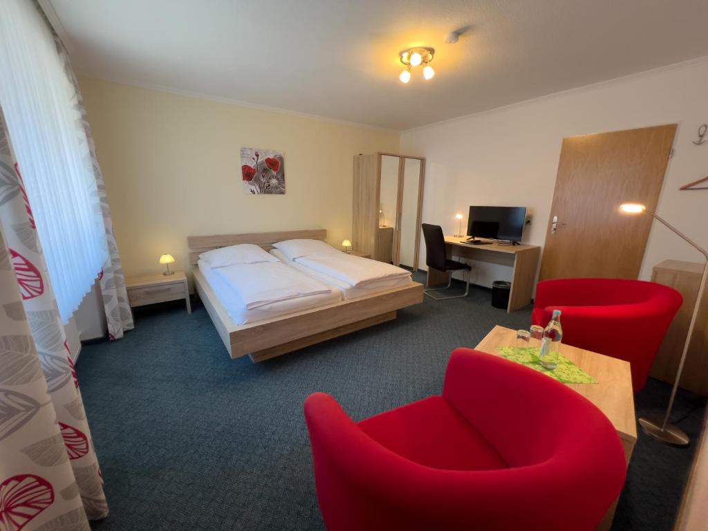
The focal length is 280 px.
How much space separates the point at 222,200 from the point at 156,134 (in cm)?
90

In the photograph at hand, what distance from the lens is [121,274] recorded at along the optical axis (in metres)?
2.54

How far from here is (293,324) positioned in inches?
83.1

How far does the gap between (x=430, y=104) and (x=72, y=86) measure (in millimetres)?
3395

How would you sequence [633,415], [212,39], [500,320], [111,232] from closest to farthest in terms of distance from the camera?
1. [633,415]
2. [212,39]
3. [111,232]
4. [500,320]

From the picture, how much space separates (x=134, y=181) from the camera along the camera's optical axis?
2938 millimetres

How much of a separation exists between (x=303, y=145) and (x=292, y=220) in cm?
104

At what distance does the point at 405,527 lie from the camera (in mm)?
524

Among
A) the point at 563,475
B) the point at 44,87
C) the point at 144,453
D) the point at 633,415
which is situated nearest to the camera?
the point at 563,475

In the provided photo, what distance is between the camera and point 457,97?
10.2 feet

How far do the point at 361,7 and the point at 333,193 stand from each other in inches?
104

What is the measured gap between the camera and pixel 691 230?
2373 mm

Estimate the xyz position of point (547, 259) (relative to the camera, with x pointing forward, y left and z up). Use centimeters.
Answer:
(331, -230, 7)

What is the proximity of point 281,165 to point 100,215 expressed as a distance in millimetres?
2006

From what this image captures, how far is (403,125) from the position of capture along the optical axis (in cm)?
439

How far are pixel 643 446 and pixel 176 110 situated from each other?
15.2 ft

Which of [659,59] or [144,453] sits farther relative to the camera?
[659,59]

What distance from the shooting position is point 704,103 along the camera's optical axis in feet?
7.38

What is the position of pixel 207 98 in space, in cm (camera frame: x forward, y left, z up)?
(313, 165, 188)

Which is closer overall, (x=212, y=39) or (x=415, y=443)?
(x=415, y=443)

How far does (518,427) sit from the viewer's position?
0.92m

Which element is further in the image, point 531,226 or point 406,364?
point 531,226

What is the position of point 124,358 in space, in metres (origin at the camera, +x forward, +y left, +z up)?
(2.23, 1.84, -0.74)
